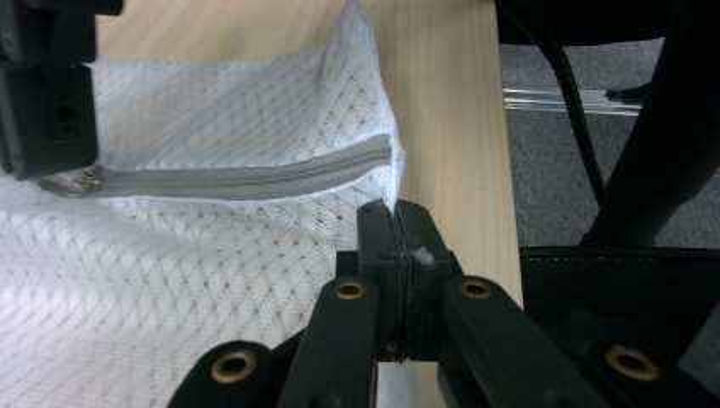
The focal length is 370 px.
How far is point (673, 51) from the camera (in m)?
0.19
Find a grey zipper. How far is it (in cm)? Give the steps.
Pixel: (247, 179)
Edge pixels: (73, 196), (389, 159)
Size in the image = √((389 - 73)² + (196 - 159)²) = 318 px
Actual size ≈ 13.4 cm
Distance from the camera = focal length · actual size / size in the image = 370 · 13.4 / 318 = 15.6 cm
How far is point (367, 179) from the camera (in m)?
0.14
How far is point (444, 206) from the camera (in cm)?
13.9
